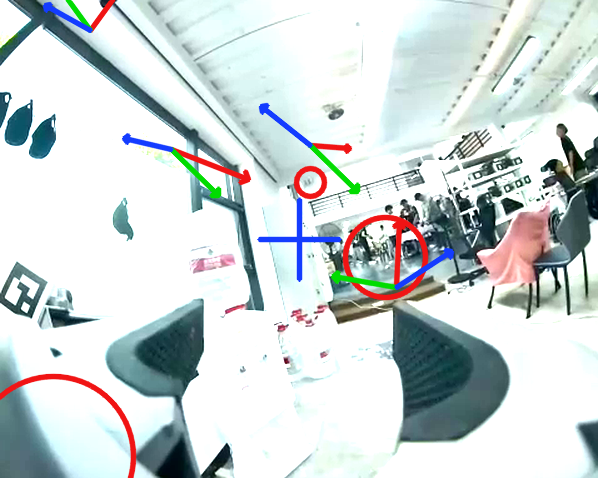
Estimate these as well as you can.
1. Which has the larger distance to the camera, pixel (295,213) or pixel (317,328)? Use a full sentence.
Between pixel (295,213) and pixel (317,328), the one lying at greater depth is pixel (295,213).
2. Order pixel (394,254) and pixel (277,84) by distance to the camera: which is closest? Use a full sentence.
Comparing pixel (394,254) and pixel (277,84), the smaller distance from the camera belongs to pixel (277,84).
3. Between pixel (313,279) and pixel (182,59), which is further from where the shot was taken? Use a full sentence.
Of pixel (182,59) and pixel (313,279), the more remote from the camera is pixel (313,279).
